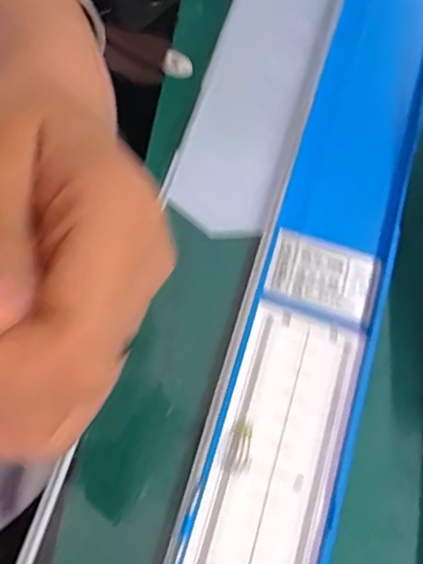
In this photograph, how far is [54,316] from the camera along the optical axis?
4.71 inches

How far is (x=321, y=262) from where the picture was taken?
279mm

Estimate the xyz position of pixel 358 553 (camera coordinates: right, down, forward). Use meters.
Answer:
(0.058, 0.105, 0.257)

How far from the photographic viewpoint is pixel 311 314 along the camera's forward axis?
0.270 metres

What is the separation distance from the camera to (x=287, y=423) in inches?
10.20

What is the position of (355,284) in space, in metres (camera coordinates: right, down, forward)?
(0.066, -0.001, 0.279)

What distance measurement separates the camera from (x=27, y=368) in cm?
11.7

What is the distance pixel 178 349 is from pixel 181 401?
0.023 meters

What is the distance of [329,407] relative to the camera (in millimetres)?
264

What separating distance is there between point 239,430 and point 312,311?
0.196 ft

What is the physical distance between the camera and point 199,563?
242mm

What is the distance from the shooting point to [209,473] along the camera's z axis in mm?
250

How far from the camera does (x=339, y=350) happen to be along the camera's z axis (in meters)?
0.269

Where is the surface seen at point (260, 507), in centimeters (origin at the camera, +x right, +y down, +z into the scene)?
(1.9, 8.6, 25.1)
